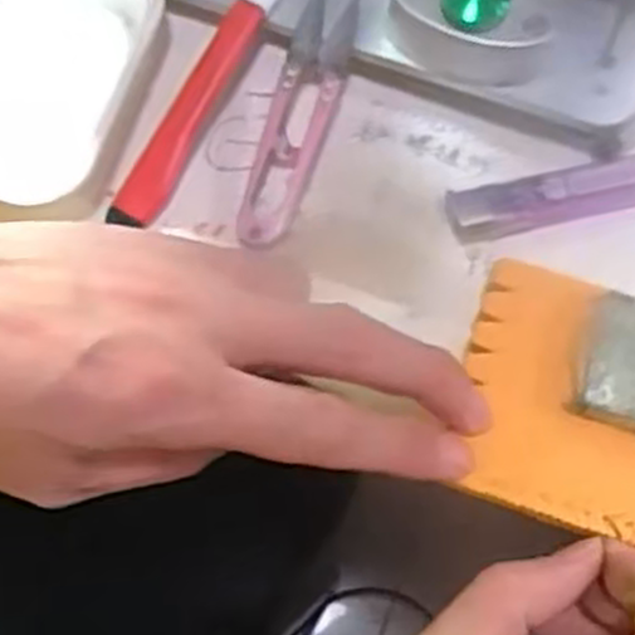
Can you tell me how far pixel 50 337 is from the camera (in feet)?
0.910

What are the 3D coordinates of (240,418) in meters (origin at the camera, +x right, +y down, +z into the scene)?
(-0.022, 0.029, 0.283)

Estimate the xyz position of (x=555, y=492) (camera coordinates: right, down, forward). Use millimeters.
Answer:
(76, 56, 319)

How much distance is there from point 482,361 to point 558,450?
1.49 inches

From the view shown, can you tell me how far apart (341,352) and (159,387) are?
0.055 m

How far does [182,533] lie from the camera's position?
526 mm

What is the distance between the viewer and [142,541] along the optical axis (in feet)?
1.711

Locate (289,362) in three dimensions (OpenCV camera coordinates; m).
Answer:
(-0.008, 0.013, 0.293)

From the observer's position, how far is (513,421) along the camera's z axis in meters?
0.328

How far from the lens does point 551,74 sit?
0.370m

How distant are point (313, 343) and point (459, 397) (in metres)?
0.054

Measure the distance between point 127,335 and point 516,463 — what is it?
0.133 metres

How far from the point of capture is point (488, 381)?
1.091ft

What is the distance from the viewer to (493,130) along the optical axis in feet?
1.270

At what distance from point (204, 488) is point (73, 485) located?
238mm

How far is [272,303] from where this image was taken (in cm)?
29.6

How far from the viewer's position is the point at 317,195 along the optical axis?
38.2 cm
